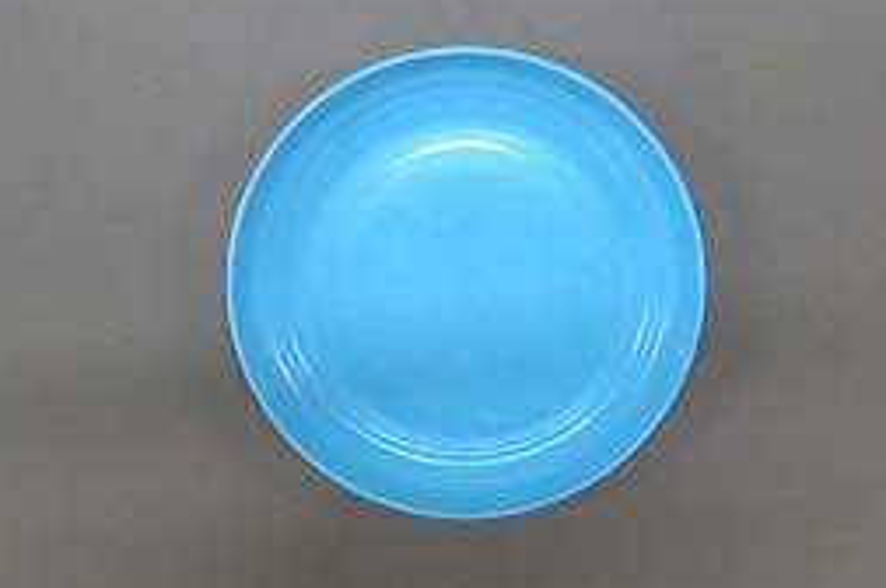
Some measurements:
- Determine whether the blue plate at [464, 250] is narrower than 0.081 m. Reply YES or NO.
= NO
